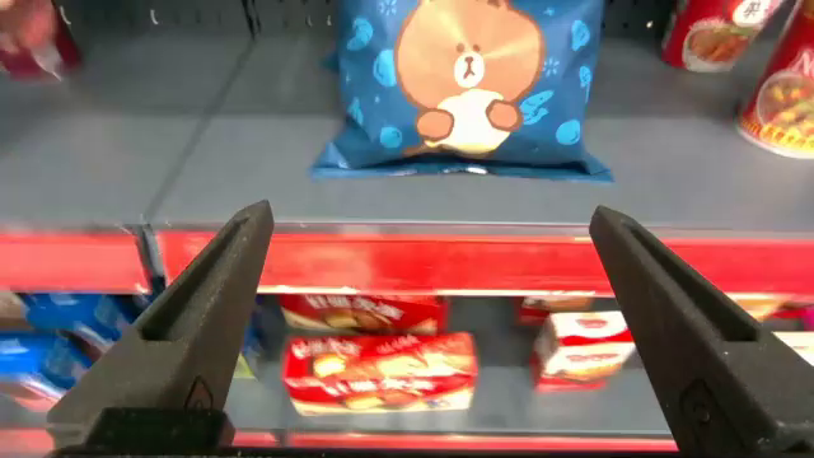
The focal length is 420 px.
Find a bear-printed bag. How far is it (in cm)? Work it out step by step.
Position in the image: (464, 75)
Endpoints: (340, 90), (589, 90)
Span in the image = 589 - 340 = 249 px
True span ≈ 17.7 cm
Depth = focal length × true span / span in the image = 420 × 17.7 / 249 = 29.9 cm
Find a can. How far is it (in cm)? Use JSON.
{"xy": [714, 27], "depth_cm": 38.7}
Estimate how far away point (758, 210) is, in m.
0.28
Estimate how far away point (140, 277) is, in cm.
27.9
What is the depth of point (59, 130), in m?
0.34
